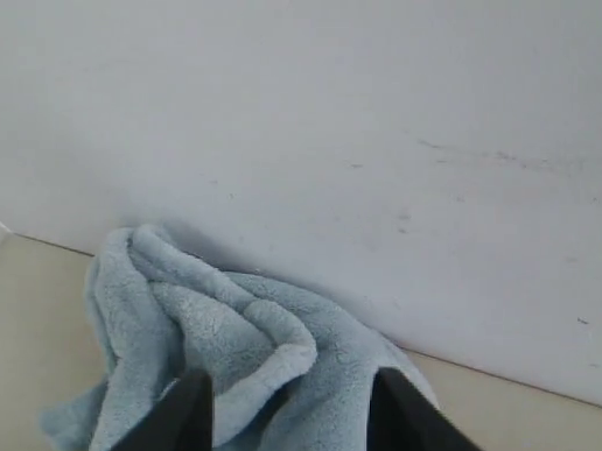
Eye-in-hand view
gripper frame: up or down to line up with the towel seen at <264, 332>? Down.
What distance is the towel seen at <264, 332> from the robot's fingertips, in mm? Roughly 175 millimeters.
